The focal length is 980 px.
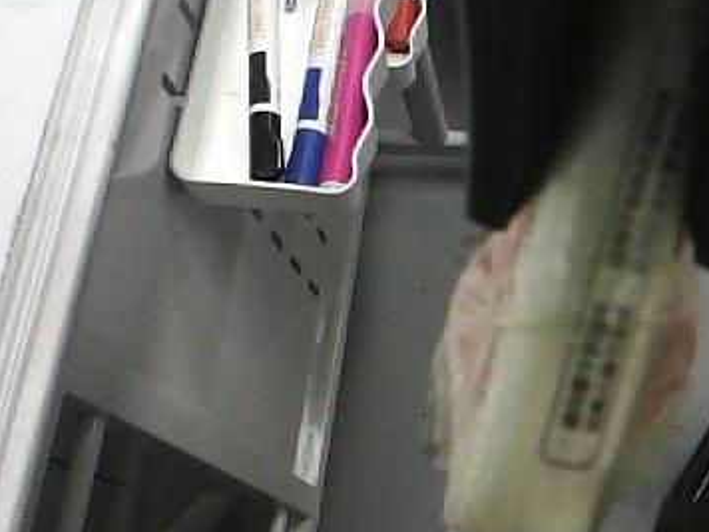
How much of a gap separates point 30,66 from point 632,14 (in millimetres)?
239

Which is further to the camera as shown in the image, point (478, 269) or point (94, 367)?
point (94, 367)

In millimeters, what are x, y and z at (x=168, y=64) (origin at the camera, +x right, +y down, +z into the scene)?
(-80, -88, 442)

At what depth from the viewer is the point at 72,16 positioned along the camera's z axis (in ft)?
0.981

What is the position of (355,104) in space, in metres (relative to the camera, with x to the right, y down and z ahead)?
(0.001, -0.074, 0.456)

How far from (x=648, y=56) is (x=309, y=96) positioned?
38.5cm

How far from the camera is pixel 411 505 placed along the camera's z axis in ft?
3.481

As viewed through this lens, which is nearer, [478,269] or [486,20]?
[486,20]

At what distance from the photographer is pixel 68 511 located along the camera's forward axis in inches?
14.60

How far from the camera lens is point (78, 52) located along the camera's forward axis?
0.297 meters

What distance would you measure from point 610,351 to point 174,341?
0.373 meters

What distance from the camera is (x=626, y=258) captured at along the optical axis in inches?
3.46

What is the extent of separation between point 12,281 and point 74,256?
1.7cm

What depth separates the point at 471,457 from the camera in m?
0.098

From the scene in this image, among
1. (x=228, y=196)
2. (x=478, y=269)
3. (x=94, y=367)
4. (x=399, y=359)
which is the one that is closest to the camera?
(x=478, y=269)

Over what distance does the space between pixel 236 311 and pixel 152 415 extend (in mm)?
110

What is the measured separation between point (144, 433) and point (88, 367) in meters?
0.058

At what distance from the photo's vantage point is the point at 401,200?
1213 millimetres

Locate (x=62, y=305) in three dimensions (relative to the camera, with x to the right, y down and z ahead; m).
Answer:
(-0.078, 0.011, 0.275)

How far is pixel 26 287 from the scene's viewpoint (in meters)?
0.274

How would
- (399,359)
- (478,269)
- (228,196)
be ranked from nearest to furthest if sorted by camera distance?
(478,269) → (228,196) → (399,359)

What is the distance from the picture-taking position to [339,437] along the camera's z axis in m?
1.107

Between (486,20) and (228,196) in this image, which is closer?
(486,20)
